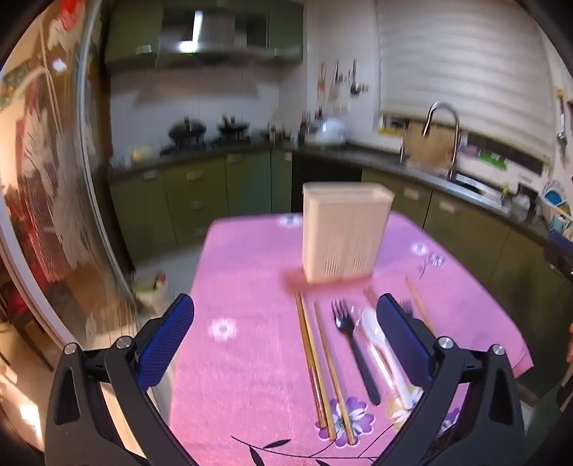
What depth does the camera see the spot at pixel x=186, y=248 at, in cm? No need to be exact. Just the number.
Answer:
164
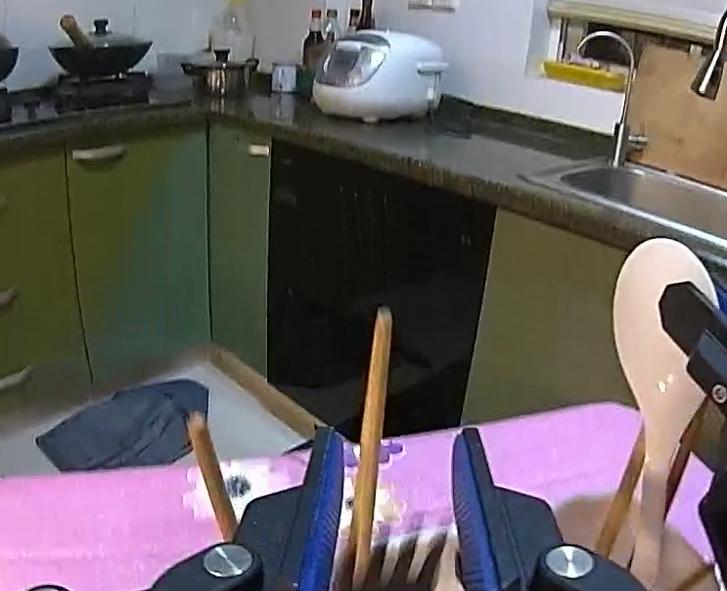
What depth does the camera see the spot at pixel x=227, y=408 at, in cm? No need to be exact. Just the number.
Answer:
168
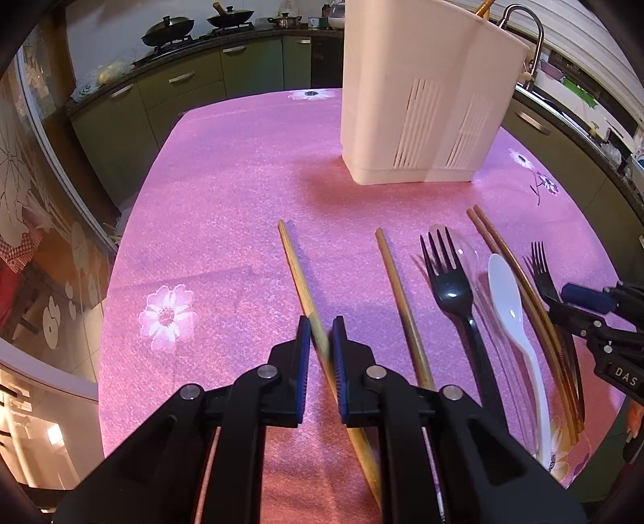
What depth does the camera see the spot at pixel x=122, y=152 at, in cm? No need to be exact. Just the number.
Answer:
93
